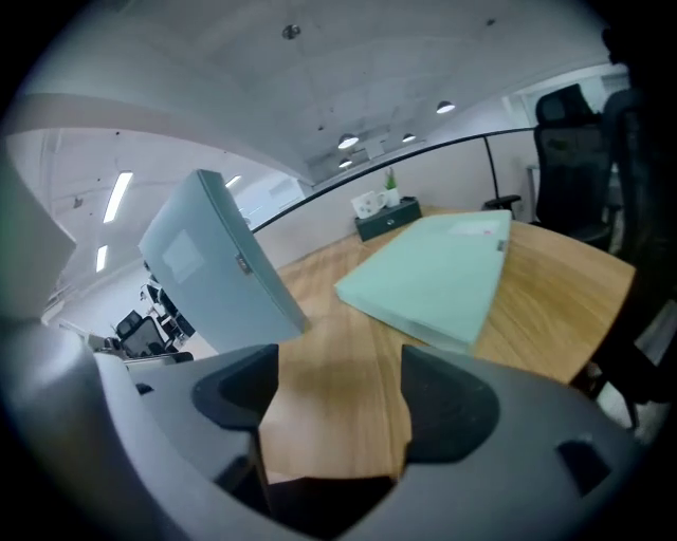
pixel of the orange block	not in view
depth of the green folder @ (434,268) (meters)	0.2
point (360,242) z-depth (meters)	0.6
